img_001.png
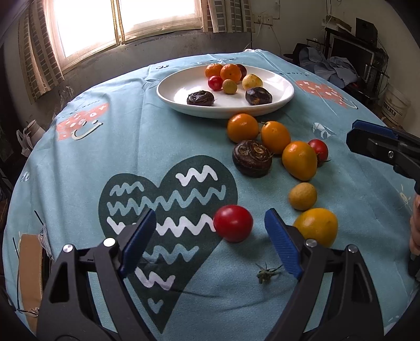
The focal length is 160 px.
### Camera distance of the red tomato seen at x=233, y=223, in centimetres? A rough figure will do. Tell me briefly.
11 cm from the camera.

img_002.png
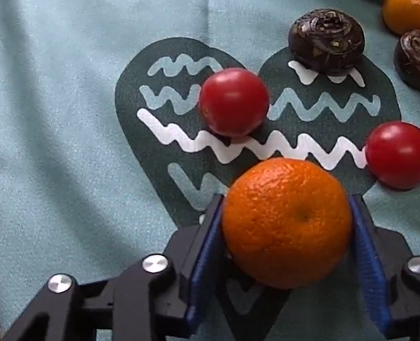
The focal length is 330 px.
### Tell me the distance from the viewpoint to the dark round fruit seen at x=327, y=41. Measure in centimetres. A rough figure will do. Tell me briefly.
Roughly 15 cm.

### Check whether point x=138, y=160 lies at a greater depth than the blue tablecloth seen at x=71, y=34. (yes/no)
No.

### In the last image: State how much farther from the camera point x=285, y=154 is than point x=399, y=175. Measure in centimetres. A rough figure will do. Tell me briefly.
Roughly 2 cm farther from the camera.

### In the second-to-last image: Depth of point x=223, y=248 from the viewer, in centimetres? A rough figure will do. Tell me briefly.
The camera is 11 cm from point x=223, y=248.

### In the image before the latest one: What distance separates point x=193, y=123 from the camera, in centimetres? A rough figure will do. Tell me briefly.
The camera is 23 cm from point x=193, y=123.

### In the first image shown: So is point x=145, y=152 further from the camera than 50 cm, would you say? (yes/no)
No.

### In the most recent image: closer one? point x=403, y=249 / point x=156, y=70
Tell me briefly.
It's point x=403, y=249.

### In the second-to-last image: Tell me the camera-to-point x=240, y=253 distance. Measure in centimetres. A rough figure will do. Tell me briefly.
I'd say 11 cm.

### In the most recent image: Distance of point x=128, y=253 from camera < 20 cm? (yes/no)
Yes.

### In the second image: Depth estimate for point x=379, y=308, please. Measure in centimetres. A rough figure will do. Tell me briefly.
Roughly 7 cm.

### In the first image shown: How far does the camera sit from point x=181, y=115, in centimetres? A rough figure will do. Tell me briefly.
24 cm or so.

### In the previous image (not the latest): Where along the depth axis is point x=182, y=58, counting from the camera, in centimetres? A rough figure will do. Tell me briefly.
Roughly 53 cm.

